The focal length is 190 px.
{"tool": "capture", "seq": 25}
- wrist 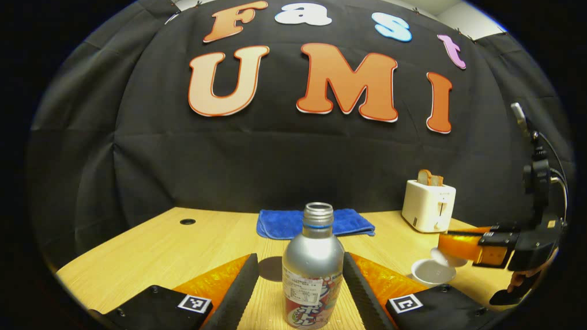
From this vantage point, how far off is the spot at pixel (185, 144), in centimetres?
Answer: That's 61.8 cm.
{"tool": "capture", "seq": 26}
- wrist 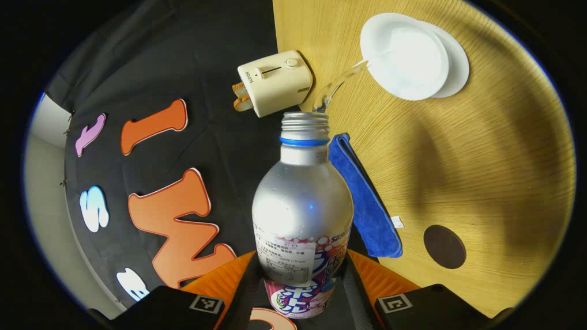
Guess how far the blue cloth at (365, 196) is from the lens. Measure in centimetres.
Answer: Somewhere near 41.3 cm.
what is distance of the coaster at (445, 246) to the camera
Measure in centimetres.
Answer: Approximately 20.9 cm.
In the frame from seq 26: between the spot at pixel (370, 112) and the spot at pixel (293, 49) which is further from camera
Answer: I'd go with the spot at pixel (293, 49).
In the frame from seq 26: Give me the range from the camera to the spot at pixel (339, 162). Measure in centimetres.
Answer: 46.9 cm from the camera.
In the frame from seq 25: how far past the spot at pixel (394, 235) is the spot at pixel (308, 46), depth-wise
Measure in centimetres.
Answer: Around 8.7 cm deeper.
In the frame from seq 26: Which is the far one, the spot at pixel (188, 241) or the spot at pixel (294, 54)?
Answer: The spot at pixel (188, 241) is deeper.
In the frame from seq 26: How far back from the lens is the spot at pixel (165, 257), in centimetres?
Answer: Somewhere near 46.3 cm.
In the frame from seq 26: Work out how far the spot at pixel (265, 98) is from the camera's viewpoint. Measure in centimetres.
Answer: Roughly 44.4 cm.
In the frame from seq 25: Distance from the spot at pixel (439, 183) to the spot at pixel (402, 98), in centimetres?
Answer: They're about 40.3 cm apart.
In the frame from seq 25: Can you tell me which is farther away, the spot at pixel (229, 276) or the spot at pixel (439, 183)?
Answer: The spot at pixel (439, 183) sits farther back.
